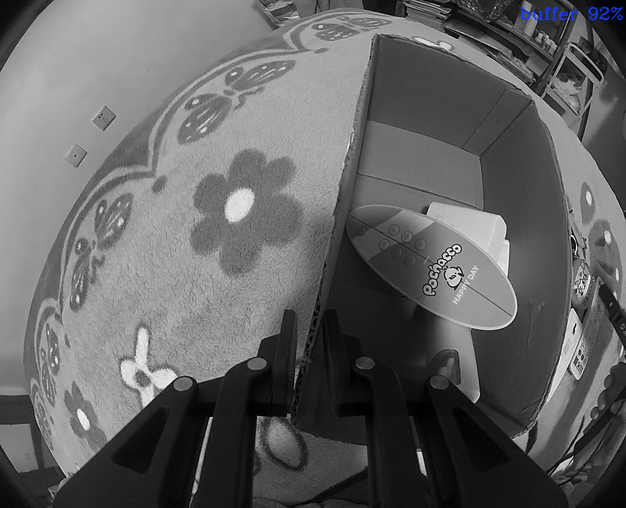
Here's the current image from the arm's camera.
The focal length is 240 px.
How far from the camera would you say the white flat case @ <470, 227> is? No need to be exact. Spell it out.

Fourteen centimetres.

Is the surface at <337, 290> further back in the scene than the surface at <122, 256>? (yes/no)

No.

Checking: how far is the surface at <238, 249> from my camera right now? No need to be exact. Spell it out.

Twenty-one centimetres.

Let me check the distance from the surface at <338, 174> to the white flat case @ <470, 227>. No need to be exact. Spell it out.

Twelve centimetres.

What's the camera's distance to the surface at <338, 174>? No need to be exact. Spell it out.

Twenty-one centimetres.

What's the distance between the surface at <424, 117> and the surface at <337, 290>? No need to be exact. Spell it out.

Eighteen centimetres.

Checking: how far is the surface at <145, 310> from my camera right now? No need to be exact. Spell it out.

Twenty centimetres.

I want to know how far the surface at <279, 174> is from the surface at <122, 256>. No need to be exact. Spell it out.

Twenty-one centimetres.

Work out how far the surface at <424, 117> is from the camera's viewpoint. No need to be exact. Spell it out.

Eighteen centimetres.

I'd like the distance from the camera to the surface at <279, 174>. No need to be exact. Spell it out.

Twenty-two centimetres.

